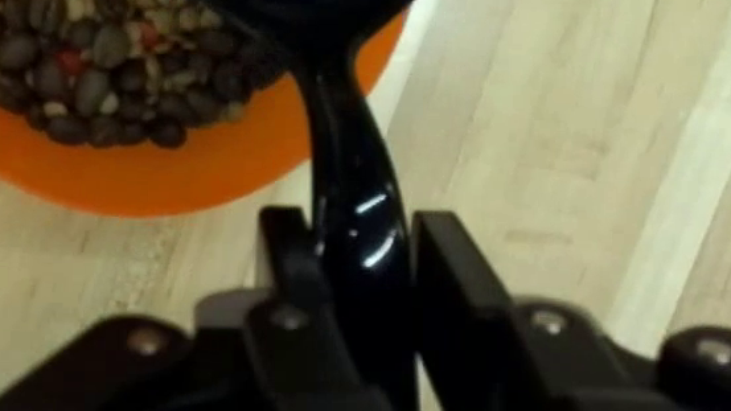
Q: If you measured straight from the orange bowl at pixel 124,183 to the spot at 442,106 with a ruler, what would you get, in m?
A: 0.112 m.
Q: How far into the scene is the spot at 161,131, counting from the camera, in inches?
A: 8.6 in.
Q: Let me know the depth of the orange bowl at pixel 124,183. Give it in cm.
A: 20.4 cm.
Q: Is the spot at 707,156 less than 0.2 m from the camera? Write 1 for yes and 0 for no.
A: 0
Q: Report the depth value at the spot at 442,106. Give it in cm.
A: 28.6 cm.
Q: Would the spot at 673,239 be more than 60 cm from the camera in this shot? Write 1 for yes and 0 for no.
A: 0
